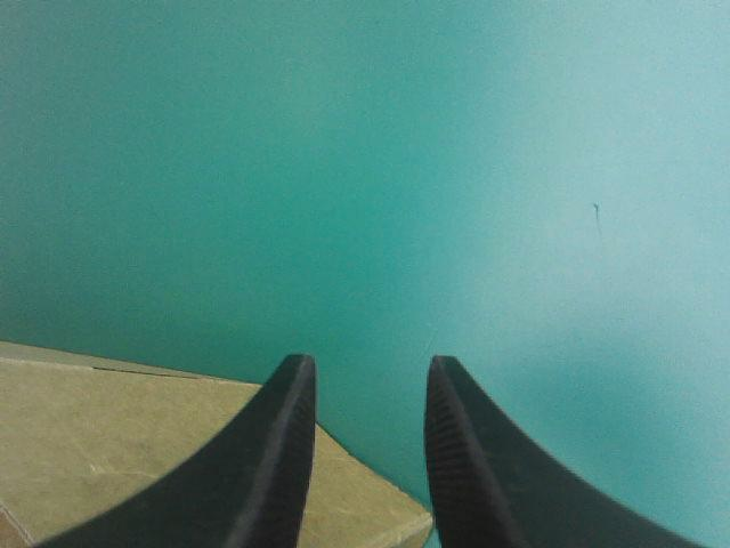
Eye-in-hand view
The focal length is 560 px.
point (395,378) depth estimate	0.279 meters
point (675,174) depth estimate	0.247 meters
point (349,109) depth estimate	0.321 meters
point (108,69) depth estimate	0.410 meters
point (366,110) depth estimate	0.316 meters
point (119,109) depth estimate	0.398 meters
